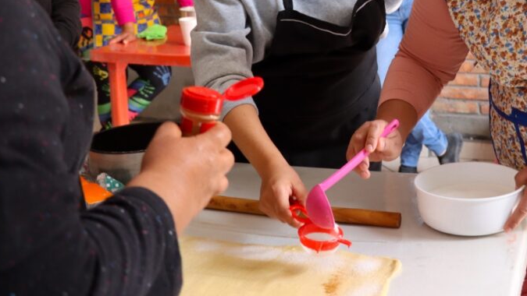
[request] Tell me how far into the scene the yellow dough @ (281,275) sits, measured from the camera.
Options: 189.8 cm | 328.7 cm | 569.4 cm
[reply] 189.8 cm
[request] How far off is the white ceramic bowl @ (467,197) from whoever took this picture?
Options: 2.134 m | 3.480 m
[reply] 2.134 m
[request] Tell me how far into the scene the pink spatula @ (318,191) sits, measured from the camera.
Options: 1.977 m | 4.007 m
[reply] 1.977 m
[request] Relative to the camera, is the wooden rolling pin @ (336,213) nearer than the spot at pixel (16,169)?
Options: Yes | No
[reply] No
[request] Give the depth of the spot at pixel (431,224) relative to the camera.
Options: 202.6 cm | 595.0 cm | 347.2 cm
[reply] 202.6 cm
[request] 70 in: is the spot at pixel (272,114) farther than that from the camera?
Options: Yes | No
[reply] Yes
